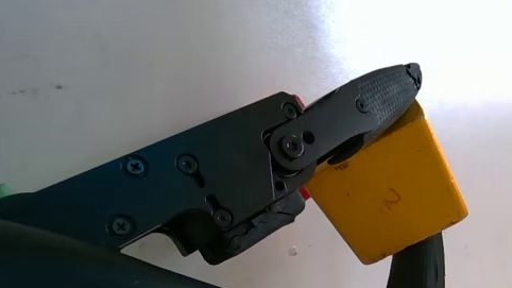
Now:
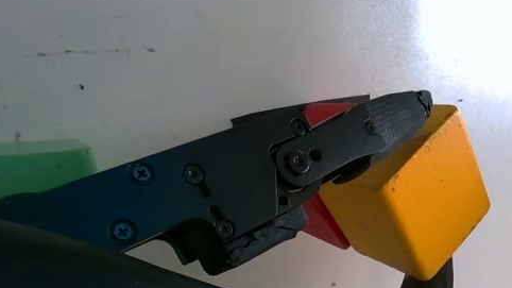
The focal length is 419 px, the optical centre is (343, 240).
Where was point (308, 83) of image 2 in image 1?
[226, 100]
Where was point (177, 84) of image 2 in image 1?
[93, 115]
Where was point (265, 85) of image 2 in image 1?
[182, 106]
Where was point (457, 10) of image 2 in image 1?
[358, 16]
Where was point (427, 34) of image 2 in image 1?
[334, 41]
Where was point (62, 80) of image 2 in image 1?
out of view
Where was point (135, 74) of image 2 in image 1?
[46, 111]
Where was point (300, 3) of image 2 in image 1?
[204, 25]
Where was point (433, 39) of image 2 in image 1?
[341, 45]
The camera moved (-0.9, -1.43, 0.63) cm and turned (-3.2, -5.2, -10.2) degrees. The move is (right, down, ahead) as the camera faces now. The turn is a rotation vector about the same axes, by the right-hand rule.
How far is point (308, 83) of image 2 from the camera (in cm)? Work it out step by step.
Same point in image 1: (226, 100)
Lens distortion: small
Corrected for the turn = (226, 100) rotated by (3.2, 5.2, 10.2) degrees = (292, 61)
Parallax in y = 61 - 83 = -22 px
Pixels from centre = 61 - 240 = -179 px
Depth = (focal length · move down - pixels from centre · move ahead) / parallax = (419 · (-1.43) - (-179) · 0.63) / (-22) = (-599.17 - (-112.77)) / (-22) = -486.4 / (-22) = 22.1 cm
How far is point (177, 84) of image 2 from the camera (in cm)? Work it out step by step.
Same point in image 1: (93, 115)
Lens distortion: small
Corrected for the turn = (93, 115) rotated by (3.2, 5.2, 10.2) degrees = (164, 57)
Parallax in y = 57 - 84 = -27 px
Pixels from centre = 57 - 240 = -183 px
Depth = (focal length · move down - pixels from centre · move ahead) / parallax = (419 · (-1.43) - (-183) · 0.63) / (-27) = (-599.17 - (-115.29)) / (-27) = -483.88 / (-27) = 17.9 cm
